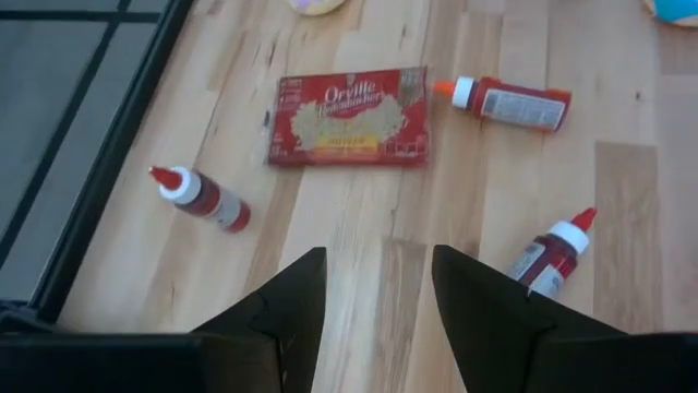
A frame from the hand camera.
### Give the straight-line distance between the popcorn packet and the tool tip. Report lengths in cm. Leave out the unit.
26.4

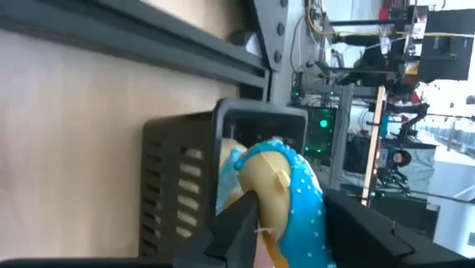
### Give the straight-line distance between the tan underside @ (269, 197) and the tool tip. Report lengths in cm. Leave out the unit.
1.8

